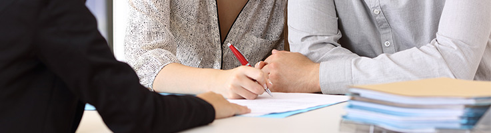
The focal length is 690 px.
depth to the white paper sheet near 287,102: 1.24 metres.
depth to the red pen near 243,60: 1.49 metres.
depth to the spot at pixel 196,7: 1.75 metres.
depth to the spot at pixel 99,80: 0.92 metres.
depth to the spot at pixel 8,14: 0.92 metres.
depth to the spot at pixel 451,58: 1.37 metres.
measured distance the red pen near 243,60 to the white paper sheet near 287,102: 0.27 metres.
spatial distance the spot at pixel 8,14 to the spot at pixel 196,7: 0.86 metres.
